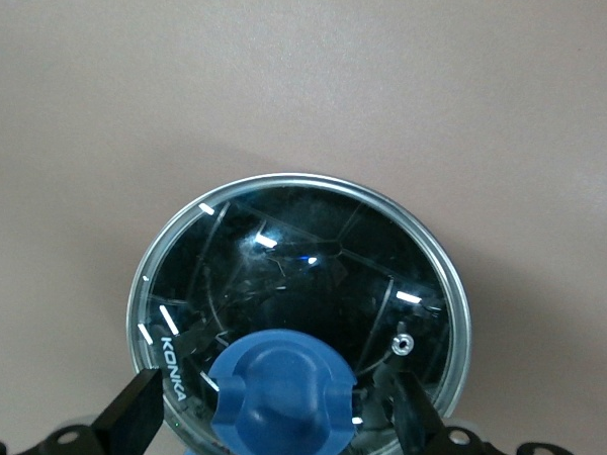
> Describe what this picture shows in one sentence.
A round glass lid with a blue knob and the word KONKA on it sits against a plain beige surface, with black gripper fingers at the bottom edge.
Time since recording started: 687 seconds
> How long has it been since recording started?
687 seconds
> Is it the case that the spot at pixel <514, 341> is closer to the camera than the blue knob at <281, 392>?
No.
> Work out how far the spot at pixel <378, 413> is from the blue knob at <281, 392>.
It's about 6.0 cm.
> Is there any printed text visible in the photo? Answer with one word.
Yes
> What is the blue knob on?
The blue knob is on the round glass lid.
